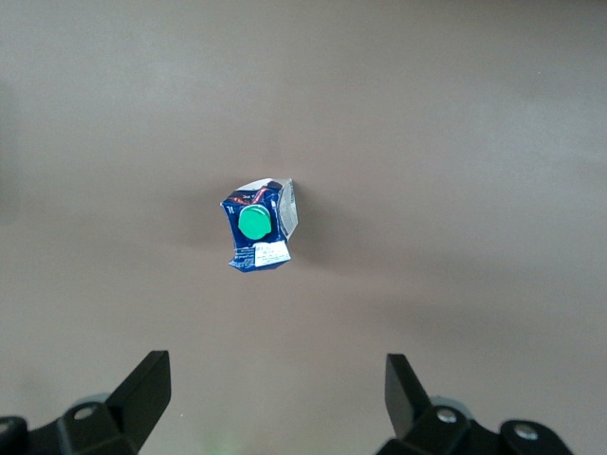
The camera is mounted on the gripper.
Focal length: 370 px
Which way is the milk located at x=259, y=230, left or right of the gripper jaws? Left
How far in front of the tool tip does the milk located at x=259, y=230 sit along the approach axis, ignoring sideways offset in mm? A rough figure will do. 206 mm
